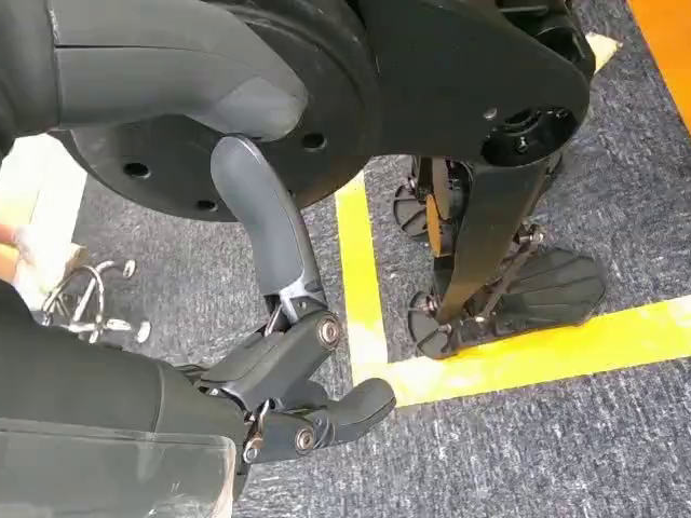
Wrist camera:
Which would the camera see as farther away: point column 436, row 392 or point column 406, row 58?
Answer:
point column 436, row 392
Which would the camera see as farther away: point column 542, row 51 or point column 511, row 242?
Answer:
point column 511, row 242
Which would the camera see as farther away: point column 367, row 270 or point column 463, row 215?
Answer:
point column 367, row 270
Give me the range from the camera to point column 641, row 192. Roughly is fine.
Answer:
59 cm
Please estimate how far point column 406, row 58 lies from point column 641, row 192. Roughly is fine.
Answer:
52 cm
